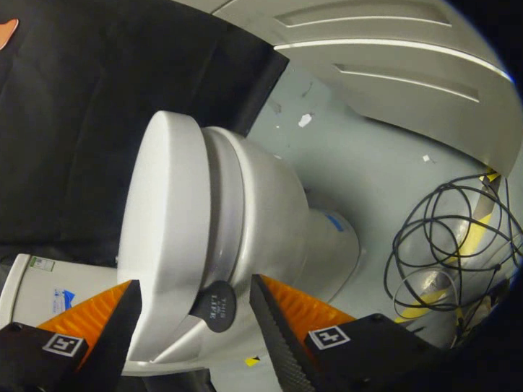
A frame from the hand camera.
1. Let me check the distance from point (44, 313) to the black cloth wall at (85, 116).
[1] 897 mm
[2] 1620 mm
1
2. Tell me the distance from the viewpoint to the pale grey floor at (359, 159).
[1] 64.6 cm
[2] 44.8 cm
1
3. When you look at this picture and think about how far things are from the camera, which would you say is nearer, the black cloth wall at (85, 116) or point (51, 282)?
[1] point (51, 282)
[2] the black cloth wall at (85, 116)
1
